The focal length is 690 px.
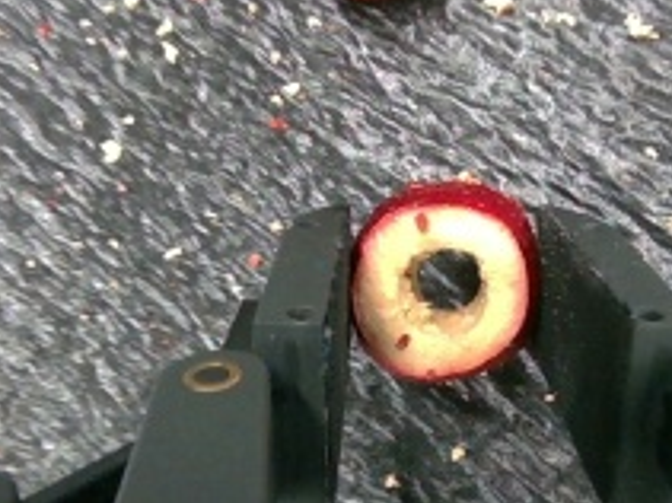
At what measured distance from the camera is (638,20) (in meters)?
0.122

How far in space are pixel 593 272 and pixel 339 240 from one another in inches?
1.29

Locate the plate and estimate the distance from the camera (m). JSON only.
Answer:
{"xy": [106, 62], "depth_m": 0.155}

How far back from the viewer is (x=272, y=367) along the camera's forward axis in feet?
0.243

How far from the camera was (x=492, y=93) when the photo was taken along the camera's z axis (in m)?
0.132

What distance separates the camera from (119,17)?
0.505ft

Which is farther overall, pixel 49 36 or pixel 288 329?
pixel 49 36

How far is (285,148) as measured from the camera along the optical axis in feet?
0.473

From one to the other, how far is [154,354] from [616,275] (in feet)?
0.330

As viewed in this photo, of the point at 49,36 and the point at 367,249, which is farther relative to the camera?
the point at 49,36

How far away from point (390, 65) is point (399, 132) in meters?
0.014

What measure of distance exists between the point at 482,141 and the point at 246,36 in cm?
5.6

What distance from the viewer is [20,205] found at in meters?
0.156

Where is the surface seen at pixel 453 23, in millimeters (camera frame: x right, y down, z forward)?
(24, -46, 135)

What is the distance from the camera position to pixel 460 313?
0.100m

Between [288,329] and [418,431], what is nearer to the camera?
[288,329]

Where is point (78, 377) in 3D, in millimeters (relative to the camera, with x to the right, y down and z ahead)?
(-53, 26, 150)

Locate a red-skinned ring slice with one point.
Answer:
(444, 281)

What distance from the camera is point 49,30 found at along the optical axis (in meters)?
0.156
